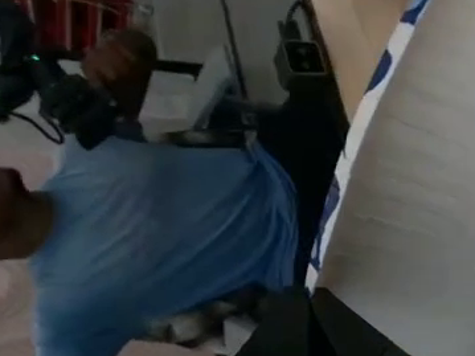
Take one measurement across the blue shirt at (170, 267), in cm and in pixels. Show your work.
True size ≈ 58.2 cm
Opposite edges: (31, 261), (292, 273)
Apparent size = √((292 - 31)² + (273 - 261)²) = 261 px
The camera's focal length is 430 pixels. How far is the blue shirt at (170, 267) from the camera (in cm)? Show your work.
Depth = focal length · true size / apparent size = 430 · 58.2 / 261 = 95.9 cm
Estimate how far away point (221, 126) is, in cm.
115.9
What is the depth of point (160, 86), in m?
2.535
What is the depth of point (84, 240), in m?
0.857
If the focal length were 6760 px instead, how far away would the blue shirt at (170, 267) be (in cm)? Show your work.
Depth = focal length · true size / apparent size = 6760 · 58.2 / 261 = 1507.4 cm
